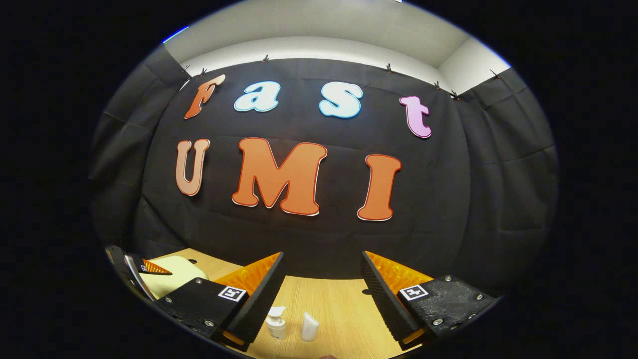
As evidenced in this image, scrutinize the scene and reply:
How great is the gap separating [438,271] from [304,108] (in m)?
1.265

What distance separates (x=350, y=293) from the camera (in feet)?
1.749

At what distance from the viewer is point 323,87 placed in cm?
62.4

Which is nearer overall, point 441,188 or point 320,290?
point 320,290

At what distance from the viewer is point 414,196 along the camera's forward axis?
2.072ft

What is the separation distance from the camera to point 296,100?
622 millimetres

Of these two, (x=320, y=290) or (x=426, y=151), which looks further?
(x=426, y=151)

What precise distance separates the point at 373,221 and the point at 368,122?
476mm

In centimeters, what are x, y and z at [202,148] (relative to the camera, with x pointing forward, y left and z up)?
(58.9, 55.0, 19.3)

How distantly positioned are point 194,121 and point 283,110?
513 millimetres

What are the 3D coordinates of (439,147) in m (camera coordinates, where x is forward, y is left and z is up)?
(0.634, -0.621, 0.214)

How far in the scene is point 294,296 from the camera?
0.488 m

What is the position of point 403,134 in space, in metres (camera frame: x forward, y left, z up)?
(0.627, -0.383, 0.256)

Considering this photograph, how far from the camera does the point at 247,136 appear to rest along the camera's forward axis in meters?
0.610

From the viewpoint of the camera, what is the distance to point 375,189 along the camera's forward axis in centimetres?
62.4

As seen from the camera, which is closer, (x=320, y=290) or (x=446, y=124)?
(x=320, y=290)

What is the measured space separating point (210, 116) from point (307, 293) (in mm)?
1034

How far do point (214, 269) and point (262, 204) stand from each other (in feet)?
1.555

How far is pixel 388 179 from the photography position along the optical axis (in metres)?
0.626

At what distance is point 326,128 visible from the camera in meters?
0.619

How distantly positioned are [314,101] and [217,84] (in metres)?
0.608
